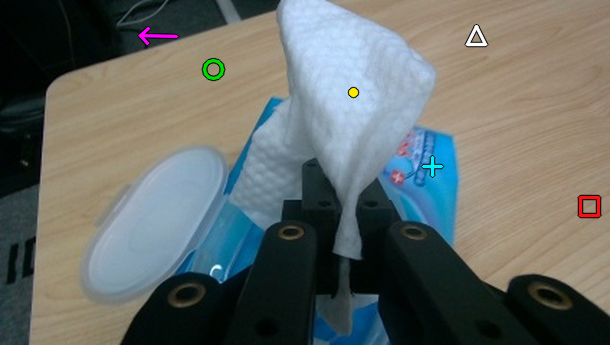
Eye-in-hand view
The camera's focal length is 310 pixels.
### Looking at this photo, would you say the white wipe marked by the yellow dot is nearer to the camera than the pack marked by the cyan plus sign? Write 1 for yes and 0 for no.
1

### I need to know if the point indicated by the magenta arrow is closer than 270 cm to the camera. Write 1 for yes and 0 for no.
1

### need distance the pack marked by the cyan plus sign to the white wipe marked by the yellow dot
8.6 cm

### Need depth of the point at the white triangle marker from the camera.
32.2 cm

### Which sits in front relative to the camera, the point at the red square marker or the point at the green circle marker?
The point at the red square marker

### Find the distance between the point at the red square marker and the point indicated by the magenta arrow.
174.6 cm

